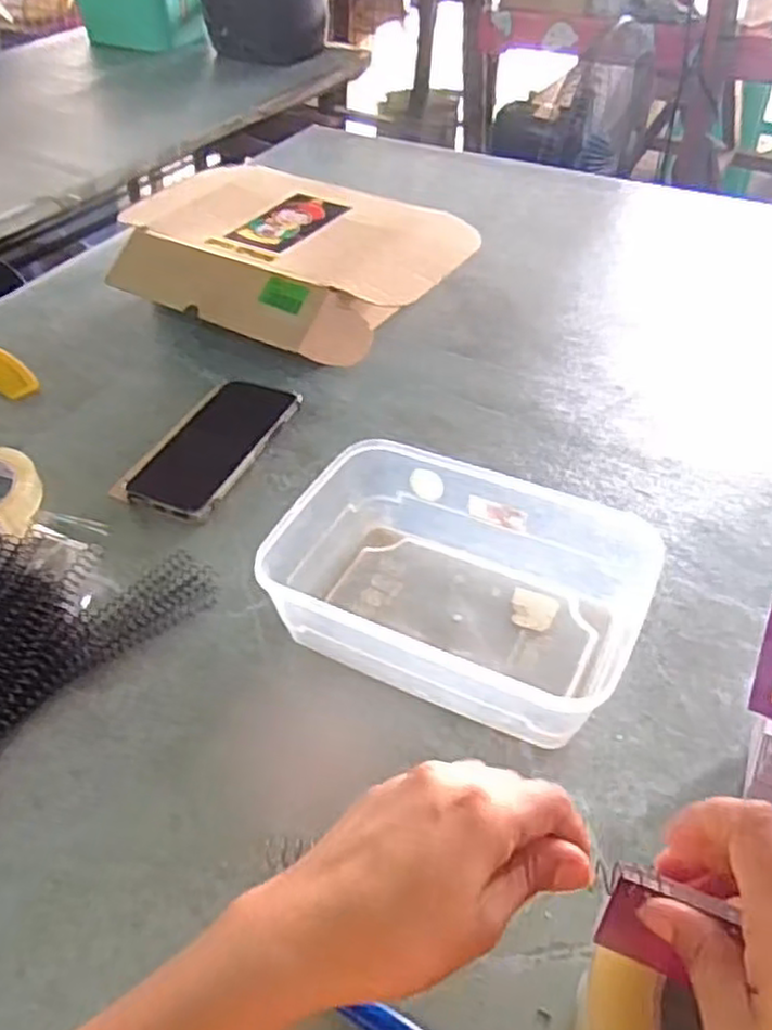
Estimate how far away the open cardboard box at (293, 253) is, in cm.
86.9
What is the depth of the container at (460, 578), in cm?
52.9
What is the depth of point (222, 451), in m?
0.674
